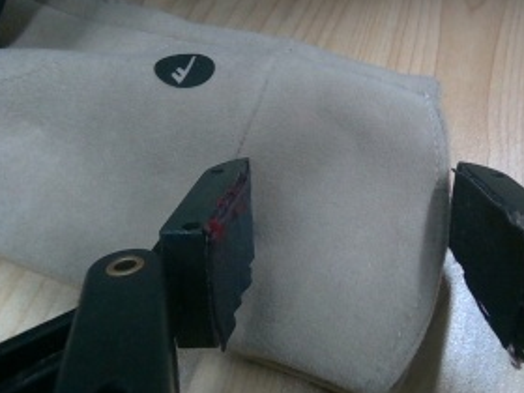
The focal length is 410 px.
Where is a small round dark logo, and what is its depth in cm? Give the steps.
Location: (184, 72)
Edge pixels: (156, 71), (214, 71)
Size in pixels = 214 - 156 = 58 px
Actual size ~ 1.7 cm
Depth = focal length * actual size / size in pixels = 410 * 1.7 / 58 = 12.0 cm
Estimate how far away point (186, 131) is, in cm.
11.1
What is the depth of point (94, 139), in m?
0.108
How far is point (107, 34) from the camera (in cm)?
14.0
